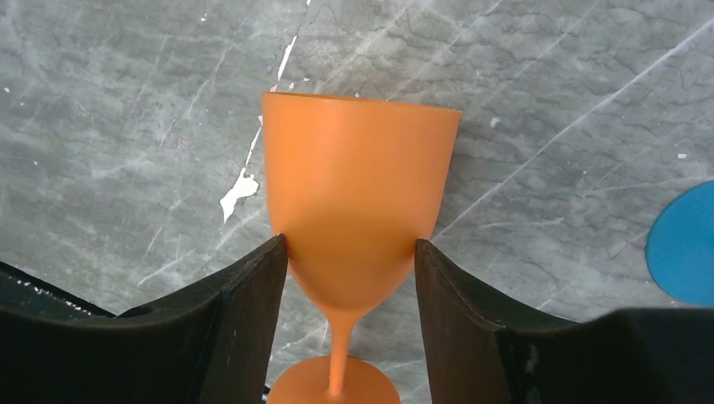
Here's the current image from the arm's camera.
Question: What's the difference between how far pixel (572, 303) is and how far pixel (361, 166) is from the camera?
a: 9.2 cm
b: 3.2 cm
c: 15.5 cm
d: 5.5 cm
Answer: a

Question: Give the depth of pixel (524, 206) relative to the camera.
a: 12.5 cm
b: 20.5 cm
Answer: b

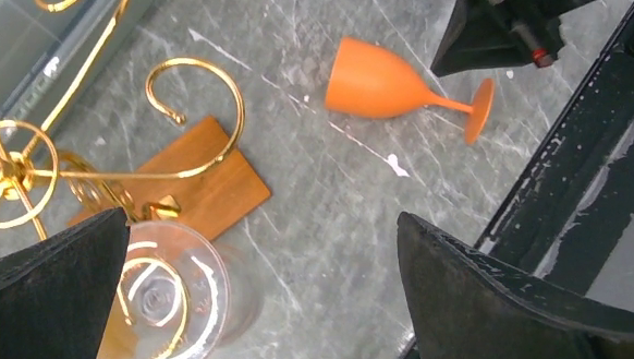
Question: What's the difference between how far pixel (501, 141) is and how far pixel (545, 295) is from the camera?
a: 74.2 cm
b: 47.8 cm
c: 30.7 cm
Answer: b

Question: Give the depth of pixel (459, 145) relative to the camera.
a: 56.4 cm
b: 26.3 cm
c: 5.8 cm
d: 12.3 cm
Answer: a

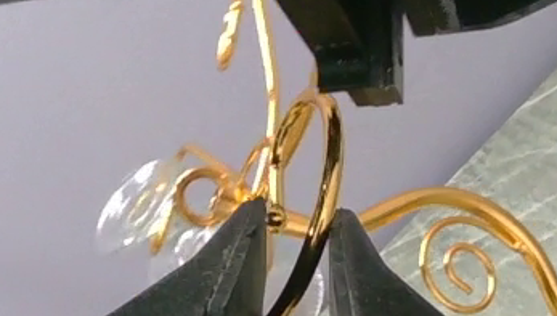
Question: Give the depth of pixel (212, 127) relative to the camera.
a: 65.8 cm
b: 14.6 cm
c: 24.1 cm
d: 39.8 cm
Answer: a

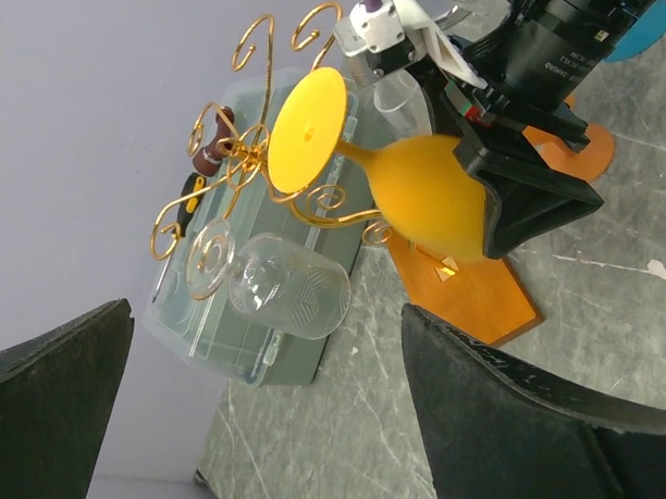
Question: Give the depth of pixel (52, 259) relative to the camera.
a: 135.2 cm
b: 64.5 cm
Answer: b

